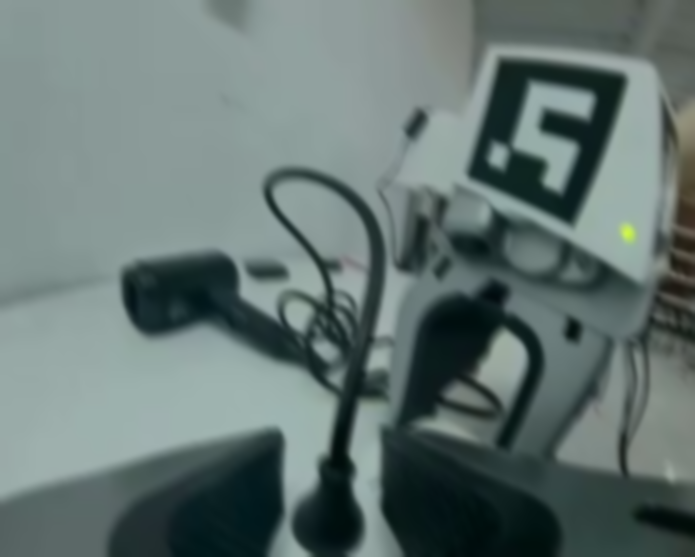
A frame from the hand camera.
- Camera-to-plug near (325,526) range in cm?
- 9.0 cm
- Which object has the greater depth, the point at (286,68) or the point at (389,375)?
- the point at (286,68)
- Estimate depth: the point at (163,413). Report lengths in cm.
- 17.5 cm
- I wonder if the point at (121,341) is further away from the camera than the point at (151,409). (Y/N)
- Y
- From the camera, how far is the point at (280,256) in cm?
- 68.8 cm
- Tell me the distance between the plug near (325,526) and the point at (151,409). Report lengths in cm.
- 15.5 cm
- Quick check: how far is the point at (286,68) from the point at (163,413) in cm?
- 66.7 cm
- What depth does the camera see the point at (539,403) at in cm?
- 11.2 cm
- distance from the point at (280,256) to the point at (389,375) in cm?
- 55.3 cm
